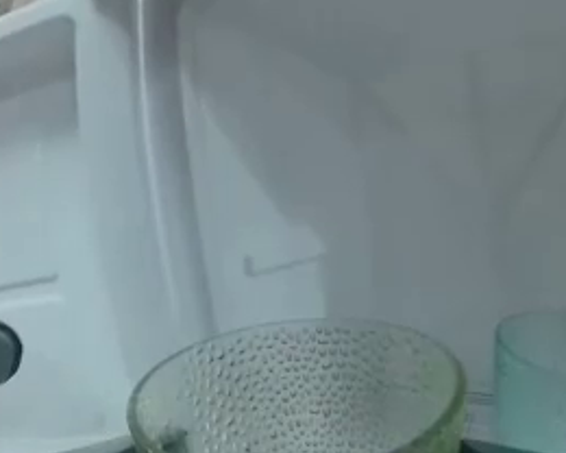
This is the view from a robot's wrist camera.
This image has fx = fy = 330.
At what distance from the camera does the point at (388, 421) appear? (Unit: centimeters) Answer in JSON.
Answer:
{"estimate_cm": 8.4}
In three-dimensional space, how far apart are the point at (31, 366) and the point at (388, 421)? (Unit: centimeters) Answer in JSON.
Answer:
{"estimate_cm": 25.0}
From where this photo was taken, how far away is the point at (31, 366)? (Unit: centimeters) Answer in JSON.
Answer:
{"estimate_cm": 19.8}
